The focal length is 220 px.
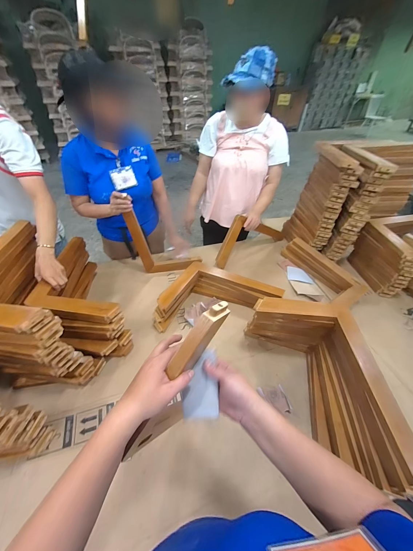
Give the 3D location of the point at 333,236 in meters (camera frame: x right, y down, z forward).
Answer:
(0.657, -0.205, 1.150)

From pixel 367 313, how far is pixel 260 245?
65.1 cm

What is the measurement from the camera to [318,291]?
1163mm

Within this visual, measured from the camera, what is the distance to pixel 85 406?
30.96 inches

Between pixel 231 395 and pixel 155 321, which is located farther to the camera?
pixel 155 321

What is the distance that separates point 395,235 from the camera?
1025 mm

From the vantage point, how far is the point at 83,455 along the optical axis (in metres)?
0.303

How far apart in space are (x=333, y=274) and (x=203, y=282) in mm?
646

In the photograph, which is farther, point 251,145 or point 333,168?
point 251,145

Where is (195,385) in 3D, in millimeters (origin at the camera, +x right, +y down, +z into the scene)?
(-21, 203, 409)

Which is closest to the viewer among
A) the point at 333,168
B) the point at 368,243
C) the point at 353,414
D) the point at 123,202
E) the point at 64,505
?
the point at 64,505

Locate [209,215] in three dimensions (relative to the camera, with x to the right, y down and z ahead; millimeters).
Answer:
(17, -366, 1365)

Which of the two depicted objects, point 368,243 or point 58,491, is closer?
point 58,491

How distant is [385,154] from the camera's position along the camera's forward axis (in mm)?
1168

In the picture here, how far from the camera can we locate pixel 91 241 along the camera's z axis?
2.503 meters

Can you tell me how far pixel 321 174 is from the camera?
3.624 feet

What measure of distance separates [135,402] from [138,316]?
70.9 centimetres

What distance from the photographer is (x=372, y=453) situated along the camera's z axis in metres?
0.542

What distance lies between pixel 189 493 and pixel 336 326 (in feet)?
2.141

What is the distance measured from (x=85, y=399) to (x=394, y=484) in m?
0.900

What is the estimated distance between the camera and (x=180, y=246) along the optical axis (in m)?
1.252

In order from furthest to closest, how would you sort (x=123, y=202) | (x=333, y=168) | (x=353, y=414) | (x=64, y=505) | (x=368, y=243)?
1. (x=368, y=243)
2. (x=333, y=168)
3. (x=123, y=202)
4. (x=353, y=414)
5. (x=64, y=505)

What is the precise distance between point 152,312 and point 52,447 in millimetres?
551
